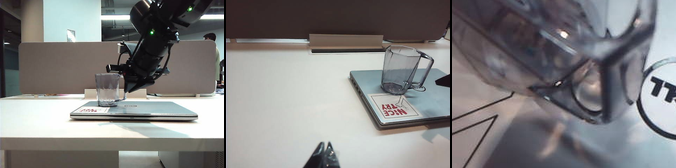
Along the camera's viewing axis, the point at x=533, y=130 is 172 millimeters out.
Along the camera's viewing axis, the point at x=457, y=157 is 173 millimeters out.
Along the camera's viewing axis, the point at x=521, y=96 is 179 millimeters out.
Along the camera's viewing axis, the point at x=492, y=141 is 173 millimeters out.
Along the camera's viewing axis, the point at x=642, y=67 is 170 millimeters out.
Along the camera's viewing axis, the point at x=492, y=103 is 180 millimeters out.
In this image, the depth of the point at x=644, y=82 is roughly 171 millimeters.
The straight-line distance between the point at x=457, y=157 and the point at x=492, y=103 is 28 millimeters.
